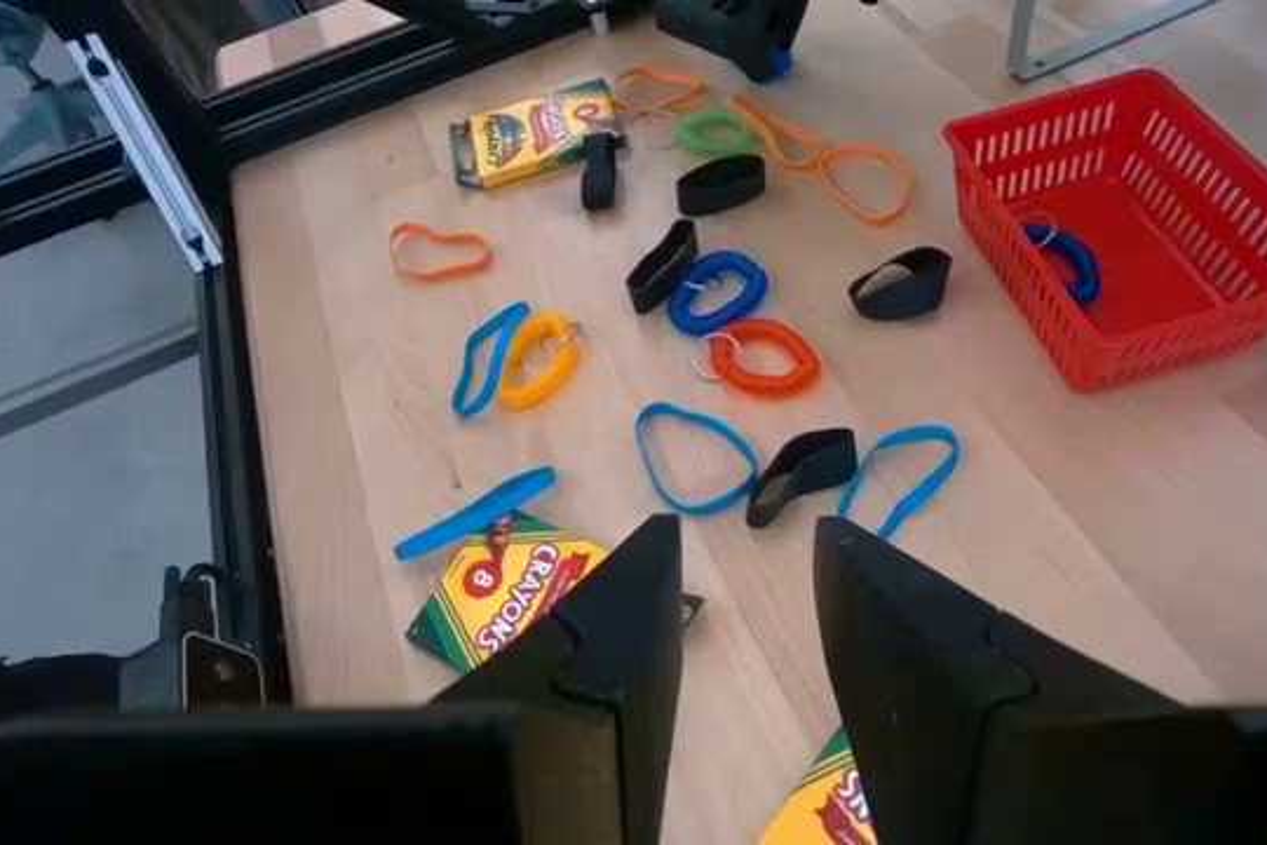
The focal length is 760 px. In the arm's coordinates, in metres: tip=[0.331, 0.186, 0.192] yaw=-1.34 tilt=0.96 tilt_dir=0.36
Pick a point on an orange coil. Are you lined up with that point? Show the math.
Orange coil: pixel (749, 329)
Going straight down, the gripper lands at: (819, 775)
Gap right in the image ≈ -0.016 m
Gap up in the image ≈ 0.212 m
Image right, in the arm's axes = (cos(yaw), sin(yaw)) = (cos(-1.34), sin(-1.34)) = (0.229, -0.973)
Image up, in the arm's axes = (-sin(yaw), cos(yaw)) = (0.973, 0.229)
Move = gap right × image right + gap up × image up = -0.016 × (0.229, -0.973) + 0.212 × (0.973, 0.229) = (0.203, 0.064) m
Goal = tip + move = (0.331, 0.186) + (0.203, 0.064) = (0.534, 0.250) m
Length of the move = √(0.203² + 0.064²) = 0.213 m
Lined up (within 0.02 m)? 0.213 ≥ 0.02, so no
